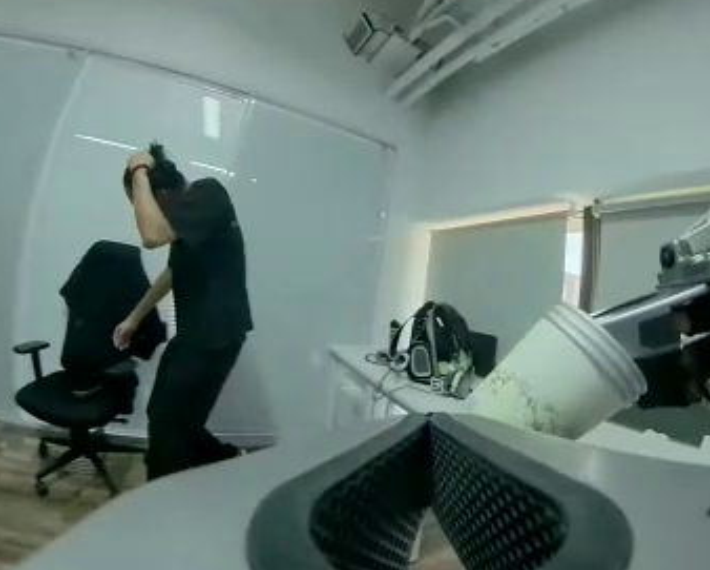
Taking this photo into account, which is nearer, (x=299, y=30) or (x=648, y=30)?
(x=648, y=30)

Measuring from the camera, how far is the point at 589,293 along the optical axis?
4.118 ft

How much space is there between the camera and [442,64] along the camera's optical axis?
1.925m

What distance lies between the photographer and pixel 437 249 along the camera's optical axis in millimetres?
2364

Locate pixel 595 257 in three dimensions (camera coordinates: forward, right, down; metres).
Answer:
(1.236, 1.140, -0.122)

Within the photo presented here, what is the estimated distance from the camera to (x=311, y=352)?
222.7 centimetres

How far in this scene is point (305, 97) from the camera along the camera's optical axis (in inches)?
83.10

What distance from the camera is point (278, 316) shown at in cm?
213.5

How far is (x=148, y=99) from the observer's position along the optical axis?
1720mm

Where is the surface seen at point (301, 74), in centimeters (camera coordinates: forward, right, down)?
(208.0, -44.6, -151.6)

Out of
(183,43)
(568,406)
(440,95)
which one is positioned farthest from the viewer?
(440,95)

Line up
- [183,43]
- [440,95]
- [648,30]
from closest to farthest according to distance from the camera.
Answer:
[648,30], [183,43], [440,95]

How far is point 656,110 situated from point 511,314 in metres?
1.316

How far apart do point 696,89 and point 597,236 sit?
85.0 cm

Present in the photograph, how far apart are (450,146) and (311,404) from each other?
7.146ft

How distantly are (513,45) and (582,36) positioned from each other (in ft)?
1.896

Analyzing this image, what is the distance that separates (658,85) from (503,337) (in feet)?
5.195

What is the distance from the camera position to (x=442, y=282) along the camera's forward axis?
2270 mm

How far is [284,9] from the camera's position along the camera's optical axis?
1953 mm

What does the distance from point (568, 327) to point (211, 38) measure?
2.631 m

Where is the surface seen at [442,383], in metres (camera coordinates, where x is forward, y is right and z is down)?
(1.327, 0.370, 0.440)

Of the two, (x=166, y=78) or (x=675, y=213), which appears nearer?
(x=675, y=213)
